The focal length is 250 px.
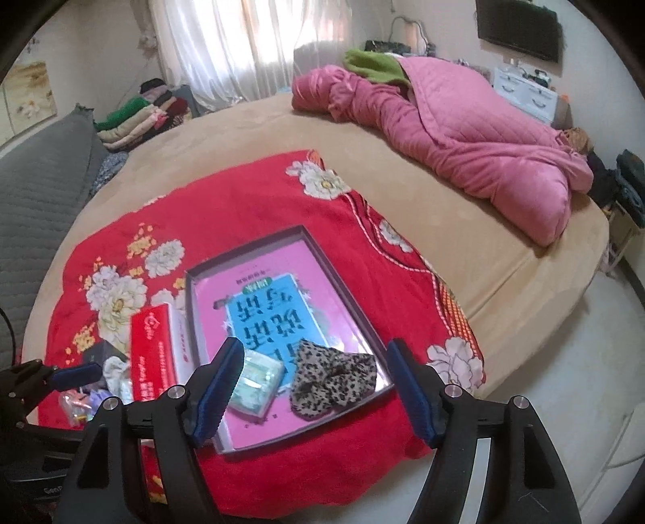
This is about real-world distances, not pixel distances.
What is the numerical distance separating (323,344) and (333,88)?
3.057 feet

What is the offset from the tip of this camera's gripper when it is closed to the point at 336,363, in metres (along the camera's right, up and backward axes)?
(0.020, -0.064, -0.143)

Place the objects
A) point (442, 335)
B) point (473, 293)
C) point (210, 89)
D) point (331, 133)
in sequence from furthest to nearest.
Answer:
1. point (210, 89)
2. point (331, 133)
3. point (473, 293)
4. point (442, 335)

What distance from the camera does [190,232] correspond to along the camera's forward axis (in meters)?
0.506

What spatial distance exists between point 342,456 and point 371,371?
0.109 m

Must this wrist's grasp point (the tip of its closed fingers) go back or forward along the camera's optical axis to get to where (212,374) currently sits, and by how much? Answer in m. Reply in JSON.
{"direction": "back", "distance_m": 0.041}

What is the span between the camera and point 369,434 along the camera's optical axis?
23.9 cm

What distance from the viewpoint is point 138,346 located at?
0.796 ft

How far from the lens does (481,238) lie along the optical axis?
40.4cm

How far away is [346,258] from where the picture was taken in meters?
0.398

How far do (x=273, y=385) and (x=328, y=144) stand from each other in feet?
2.360

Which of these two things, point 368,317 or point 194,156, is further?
point 194,156

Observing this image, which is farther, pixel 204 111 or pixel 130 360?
pixel 204 111

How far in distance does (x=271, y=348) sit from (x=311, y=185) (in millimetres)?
374

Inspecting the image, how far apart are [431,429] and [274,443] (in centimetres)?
24.0

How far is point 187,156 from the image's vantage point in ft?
2.788

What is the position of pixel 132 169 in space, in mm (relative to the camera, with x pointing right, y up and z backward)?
(-977, 558, -950)

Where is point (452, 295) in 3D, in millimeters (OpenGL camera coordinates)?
(194, -28, -320)

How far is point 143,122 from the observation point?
3.989 feet

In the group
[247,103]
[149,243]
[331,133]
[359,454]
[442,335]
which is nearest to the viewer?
[359,454]

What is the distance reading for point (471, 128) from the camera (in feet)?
1.569

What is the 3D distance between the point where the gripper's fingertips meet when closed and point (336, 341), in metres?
0.195

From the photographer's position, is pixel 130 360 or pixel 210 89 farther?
pixel 210 89

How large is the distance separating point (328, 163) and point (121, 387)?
0.668 m

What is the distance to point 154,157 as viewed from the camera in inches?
37.96

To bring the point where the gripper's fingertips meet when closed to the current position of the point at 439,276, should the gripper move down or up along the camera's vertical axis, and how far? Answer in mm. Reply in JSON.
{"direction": "up", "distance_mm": 35}

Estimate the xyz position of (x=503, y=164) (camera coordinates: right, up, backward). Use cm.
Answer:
(39.7, 23.7, -38.1)
